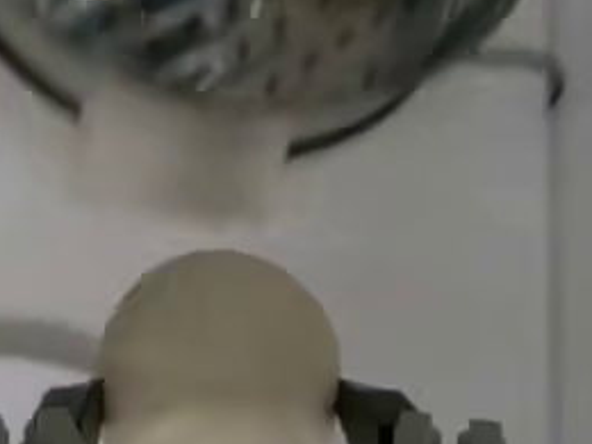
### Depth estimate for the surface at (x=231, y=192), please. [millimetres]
about 523mm

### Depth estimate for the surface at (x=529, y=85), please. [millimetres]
about 630mm

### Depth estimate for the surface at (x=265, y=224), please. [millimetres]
about 528mm

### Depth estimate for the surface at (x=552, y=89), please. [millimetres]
about 633mm

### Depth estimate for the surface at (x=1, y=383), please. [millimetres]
about 436mm

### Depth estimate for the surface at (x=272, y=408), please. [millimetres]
about 218mm

